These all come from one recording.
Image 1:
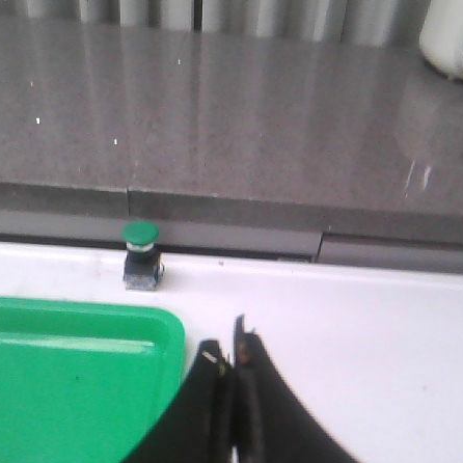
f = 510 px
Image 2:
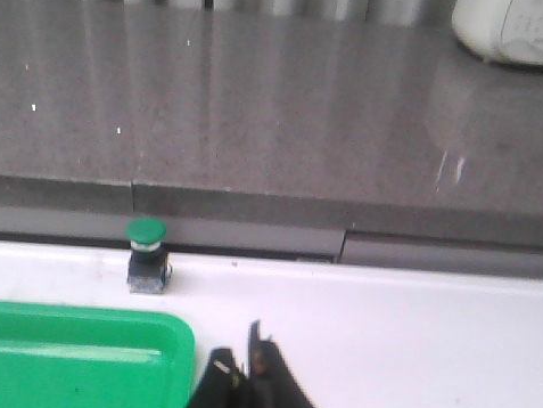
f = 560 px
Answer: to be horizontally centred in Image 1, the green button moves right.
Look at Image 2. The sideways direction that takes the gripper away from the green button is right.
